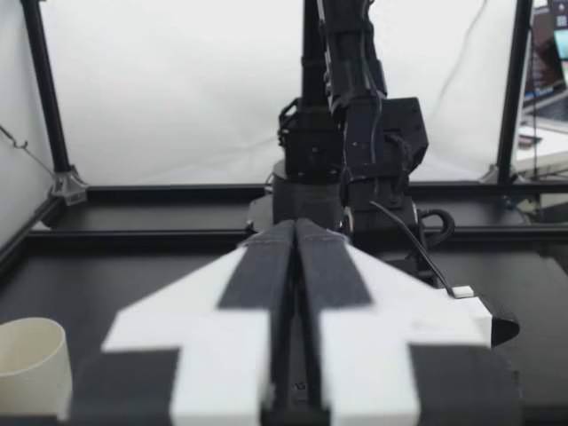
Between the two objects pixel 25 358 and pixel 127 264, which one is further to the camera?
pixel 127 264

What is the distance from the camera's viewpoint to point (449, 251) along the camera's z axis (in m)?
0.72

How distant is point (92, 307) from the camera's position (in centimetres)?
62.8

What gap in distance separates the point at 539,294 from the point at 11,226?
25.52 inches

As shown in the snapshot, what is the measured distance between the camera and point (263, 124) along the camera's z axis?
92.5 cm

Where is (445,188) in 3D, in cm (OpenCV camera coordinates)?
(22.0, -3.2, 86.7)

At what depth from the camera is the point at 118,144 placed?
0.89 meters

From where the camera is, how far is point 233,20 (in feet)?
2.80

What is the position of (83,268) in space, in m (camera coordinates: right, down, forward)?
(-0.270, 0.073, 0.700)

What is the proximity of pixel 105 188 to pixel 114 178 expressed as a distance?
6.6 centimetres

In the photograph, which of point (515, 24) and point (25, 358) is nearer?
point (25, 358)

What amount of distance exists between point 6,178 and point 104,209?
14.1 cm

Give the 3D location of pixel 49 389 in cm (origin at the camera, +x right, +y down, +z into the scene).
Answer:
(-20.0, 14.2, 44.7)

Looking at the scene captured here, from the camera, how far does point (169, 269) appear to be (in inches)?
27.40

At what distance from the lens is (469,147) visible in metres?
0.91

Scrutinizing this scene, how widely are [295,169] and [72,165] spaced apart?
13.98 inches

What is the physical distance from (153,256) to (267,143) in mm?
303

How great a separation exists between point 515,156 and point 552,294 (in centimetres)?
30.9

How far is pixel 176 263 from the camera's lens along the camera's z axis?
71.0cm

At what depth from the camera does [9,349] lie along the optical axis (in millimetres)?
480
